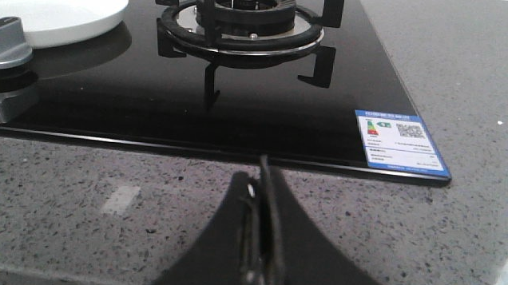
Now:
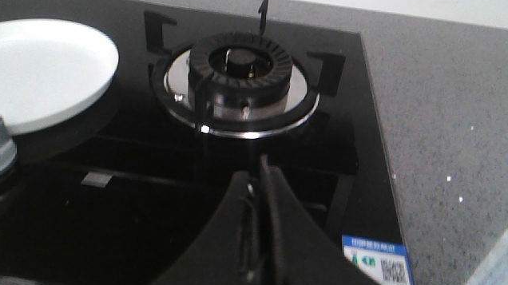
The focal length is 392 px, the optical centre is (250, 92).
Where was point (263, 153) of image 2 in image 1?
[272, 65]
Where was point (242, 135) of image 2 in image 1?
[250, 53]
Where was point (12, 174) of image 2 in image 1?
[27, 73]
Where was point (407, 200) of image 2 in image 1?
[418, 96]
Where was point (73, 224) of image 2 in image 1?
[88, 102]
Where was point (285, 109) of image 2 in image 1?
[291, 35]
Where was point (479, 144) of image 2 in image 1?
[485, 64]
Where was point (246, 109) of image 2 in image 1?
[253, 35]
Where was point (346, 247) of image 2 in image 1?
[360, 117]
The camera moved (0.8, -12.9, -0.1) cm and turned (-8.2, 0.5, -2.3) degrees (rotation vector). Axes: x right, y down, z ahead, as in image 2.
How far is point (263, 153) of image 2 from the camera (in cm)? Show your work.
Same point in image 1: (272, 65)
Lens distortion: small
Without the rotation = (272, 65) rotated by (8.2, -0.5, 2.3) degrees = (271, 9)
Disparity in y = 9 − 153 = -144 px
Pixels from centre = 9 − 92 = -83 px
Depth = (focal length × move down − pixels from centre × move ahead) / disparity = (392 × (-12.9) − (-83) × (-0.1)) / (-144) = (-5056.8 − 8.3) / (-144) = -5065.1 / (-144) = 35.2 cm
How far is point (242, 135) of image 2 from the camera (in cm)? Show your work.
Same point in image 1: (250, 53)
Lens distortion: small
Without the rotation = (250, 53) rotated by (8.2, -0.5, 2.3) degrees = (249, -5)
Disparity in y = -5 − 135 = -140 px
Pixels from centre = -5 − 92 = -97 px
Depth = (focal length × move down − pixels from centre × move ahead) / disparity = (392 × (-12.9) − (-97) × (-0.1)) / (-140) = (-5056.8 − 9.7) / (-140) = -5066.5 / (-140) = 36.2 cm
